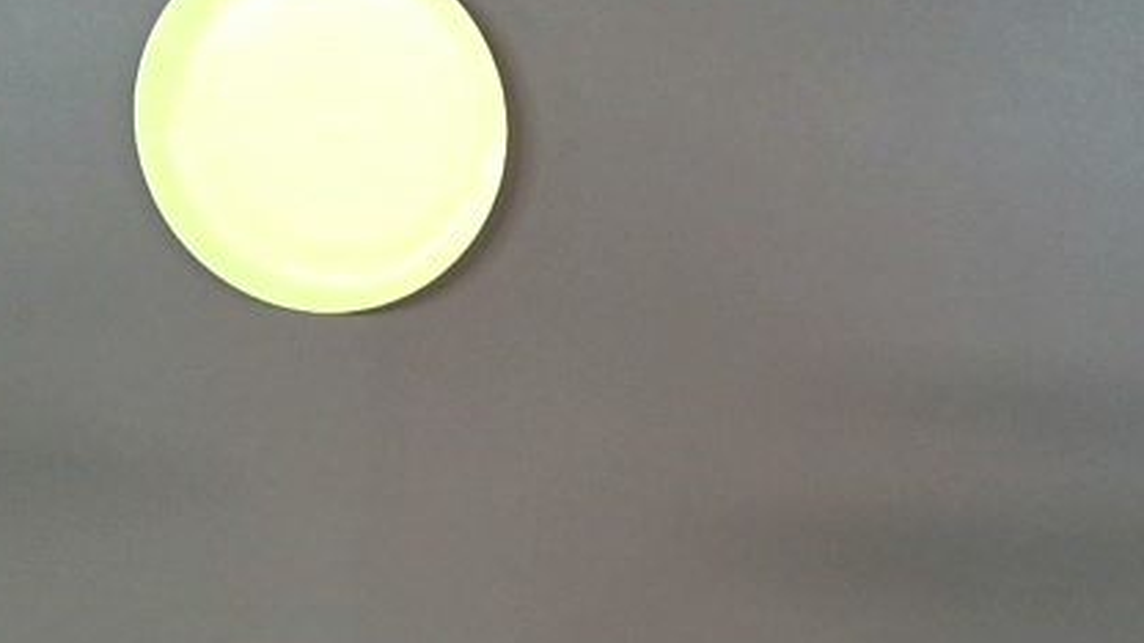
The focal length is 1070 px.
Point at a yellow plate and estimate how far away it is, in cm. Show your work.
Pixel: (320, 108)
Edges: (136, 122), (504, 122)
Size in pixels = 504 − 136 = 368 px
Real size ≈ 18.3 cm
Depth = focal length × real size / size in pixels = 1070 × 18.3 / 368 = 53.2 cm
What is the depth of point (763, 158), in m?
0.544
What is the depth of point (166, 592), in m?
0.599
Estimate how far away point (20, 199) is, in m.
0.550
